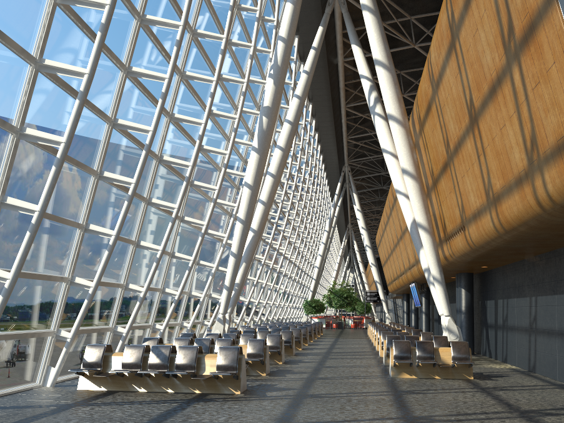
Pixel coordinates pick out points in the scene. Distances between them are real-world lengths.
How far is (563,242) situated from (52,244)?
1025 centimetres

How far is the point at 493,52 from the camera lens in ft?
30.2

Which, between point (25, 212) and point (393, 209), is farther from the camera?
point (393, 209)

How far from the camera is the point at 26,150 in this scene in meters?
9.17

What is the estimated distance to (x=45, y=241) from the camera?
10150mm

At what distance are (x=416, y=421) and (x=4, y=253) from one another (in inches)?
278

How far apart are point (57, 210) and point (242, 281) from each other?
9.82 meters

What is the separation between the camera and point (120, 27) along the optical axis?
11.3 meters

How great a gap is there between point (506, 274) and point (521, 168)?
28.7ft

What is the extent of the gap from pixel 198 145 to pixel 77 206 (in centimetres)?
396

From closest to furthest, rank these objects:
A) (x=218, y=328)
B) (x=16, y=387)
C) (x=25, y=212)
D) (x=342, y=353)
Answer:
(x=25, y=212)
(x=16, y=387)
(x=218, y=328)
(x=342, y=353)

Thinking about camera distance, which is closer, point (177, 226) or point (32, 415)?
point (32, 415)

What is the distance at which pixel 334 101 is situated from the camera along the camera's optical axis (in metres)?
34.5

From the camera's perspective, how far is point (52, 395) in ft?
31.6

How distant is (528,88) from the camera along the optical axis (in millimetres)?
8120

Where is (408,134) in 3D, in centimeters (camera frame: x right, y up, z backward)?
(384, 230, -1711)

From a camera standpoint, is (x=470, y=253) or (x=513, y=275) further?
(x=513, y=275)

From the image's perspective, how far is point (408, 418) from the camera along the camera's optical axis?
7804mm

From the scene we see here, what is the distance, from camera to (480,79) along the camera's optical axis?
10.1 metres

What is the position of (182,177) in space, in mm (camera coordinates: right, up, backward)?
(-2864, 953, -16111)

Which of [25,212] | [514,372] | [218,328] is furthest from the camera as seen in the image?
[218,328]

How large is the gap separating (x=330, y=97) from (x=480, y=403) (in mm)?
26028

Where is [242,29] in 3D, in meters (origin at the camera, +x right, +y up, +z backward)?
(-1.29, 5.89, -18.82)
